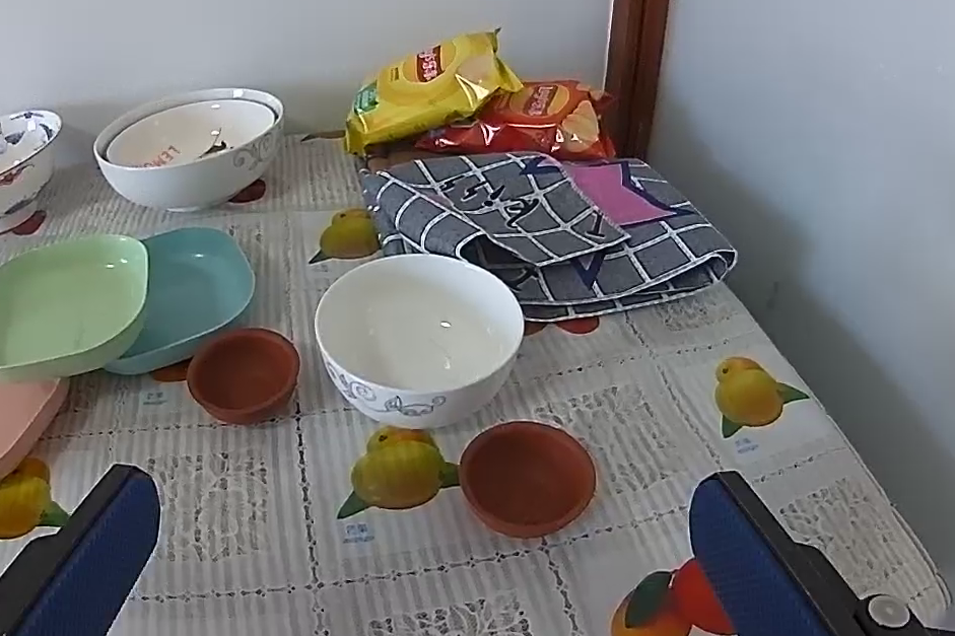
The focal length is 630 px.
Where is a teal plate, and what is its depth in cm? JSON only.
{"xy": [196, 294], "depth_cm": 46.8}
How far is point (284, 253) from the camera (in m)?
0.518
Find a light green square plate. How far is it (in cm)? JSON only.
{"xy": [56, 306], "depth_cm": 40.5}
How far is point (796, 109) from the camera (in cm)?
51.0
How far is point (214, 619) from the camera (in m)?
0.274
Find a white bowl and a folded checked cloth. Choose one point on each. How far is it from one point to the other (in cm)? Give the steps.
White bowl: at (419, 337), depth ~ 41.0 cm
Folded checked cloth: at (546, 223), depth ~ 50.3 cm
Difference across the image ~ 13.4 cm
Depth difference = 50.3 - 41.0 = 9.3 cm
Total distance = sqrt(difference across the image**2 + depth difference**2) = sqrt(13.4**2 + 9.3**2) = 16.3 cm
